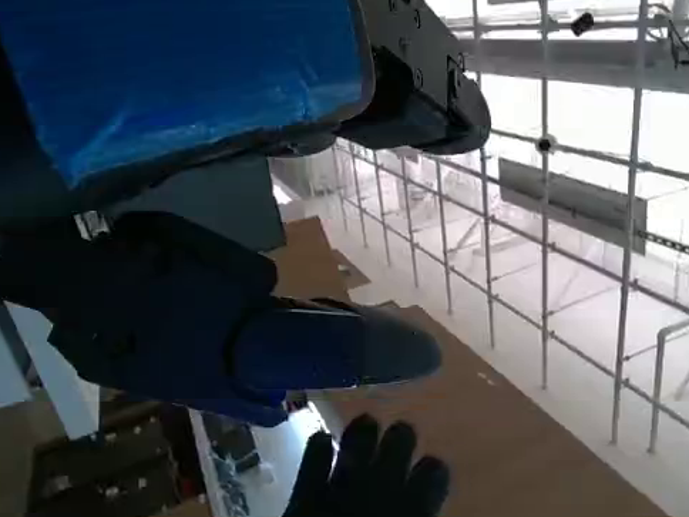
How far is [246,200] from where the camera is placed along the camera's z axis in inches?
47.11

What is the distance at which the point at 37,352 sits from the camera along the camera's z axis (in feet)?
3.077

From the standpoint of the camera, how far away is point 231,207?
117.5 cm

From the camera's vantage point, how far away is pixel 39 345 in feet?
3.072
